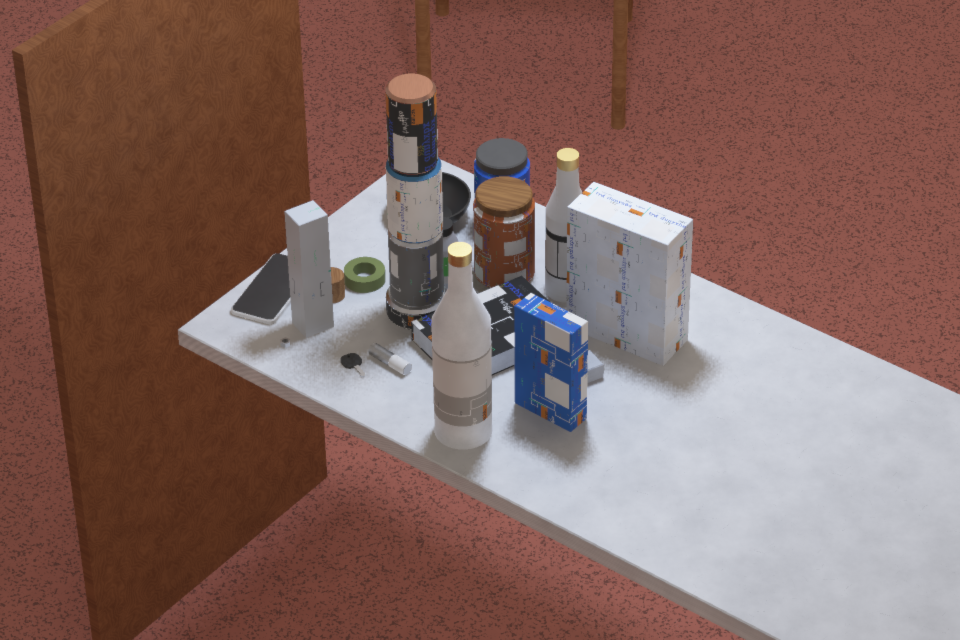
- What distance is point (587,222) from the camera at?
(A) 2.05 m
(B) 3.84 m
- B
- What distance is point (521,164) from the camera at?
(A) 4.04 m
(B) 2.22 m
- A
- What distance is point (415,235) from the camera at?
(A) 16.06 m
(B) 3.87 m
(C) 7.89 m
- B
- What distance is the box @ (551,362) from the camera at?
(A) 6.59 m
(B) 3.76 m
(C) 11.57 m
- B
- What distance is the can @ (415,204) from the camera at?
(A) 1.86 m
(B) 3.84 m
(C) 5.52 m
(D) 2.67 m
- B
